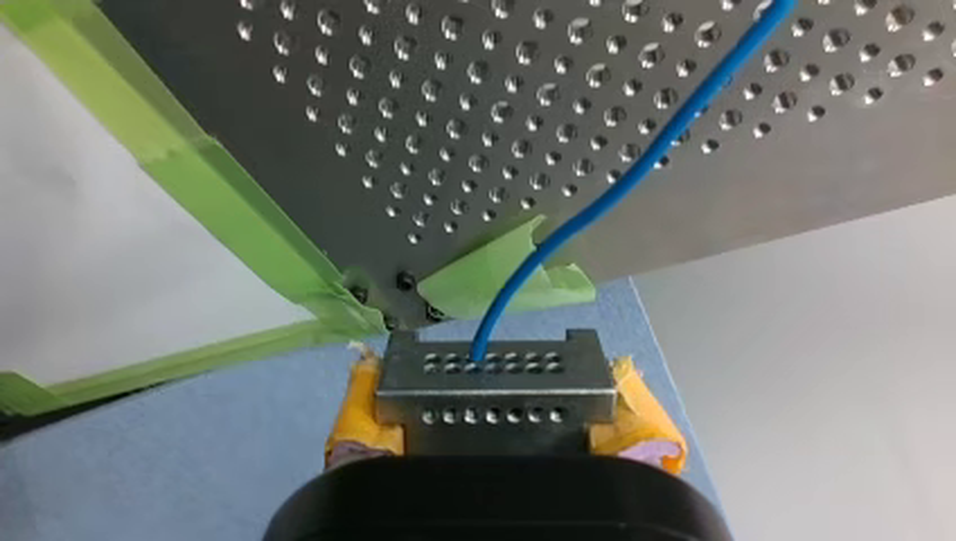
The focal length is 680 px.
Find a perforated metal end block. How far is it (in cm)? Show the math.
Location: (515, 402)
Endpoints: (377, 394), (614, 391)
Span in pixels = √((614 − 377)² + (394 − 391)²) = 237 px
Physical span ≈ 4.0 cm
Depth = focal length × physical span ÷ span in pixels = 680 × 4.0 ÷ 237 = 11.5 cm
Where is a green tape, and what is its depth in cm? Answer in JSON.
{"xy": [458, 289], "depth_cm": 35.7}
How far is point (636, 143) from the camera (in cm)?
28.1
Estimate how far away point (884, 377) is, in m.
0.51
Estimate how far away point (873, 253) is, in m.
0.42
